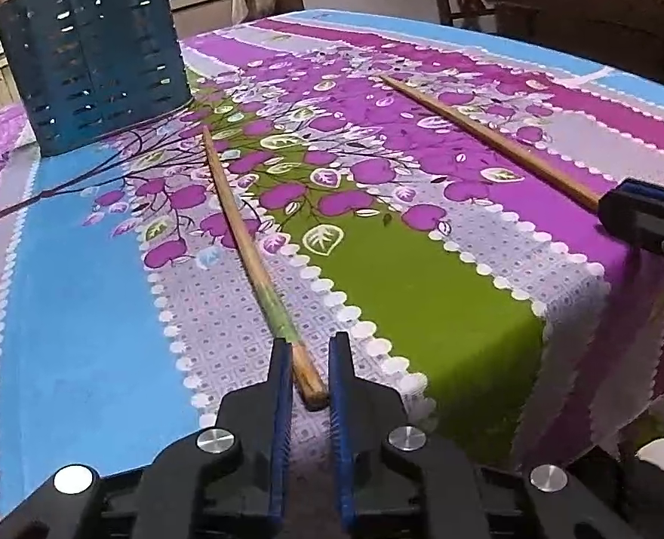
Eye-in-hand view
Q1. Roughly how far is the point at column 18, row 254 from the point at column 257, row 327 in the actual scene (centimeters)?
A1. Around 16.1 centimeters, point to point.

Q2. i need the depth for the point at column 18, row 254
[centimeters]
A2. Maybe 21.3 centimeters.

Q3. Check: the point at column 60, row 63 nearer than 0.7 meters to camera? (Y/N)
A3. Y.

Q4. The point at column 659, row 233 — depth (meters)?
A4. The camera is 0.131 meters from the point at column 659, row 233.

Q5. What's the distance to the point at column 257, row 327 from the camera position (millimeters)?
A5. It's about 153 millimeters away.

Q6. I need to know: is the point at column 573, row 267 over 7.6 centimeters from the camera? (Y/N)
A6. Y.

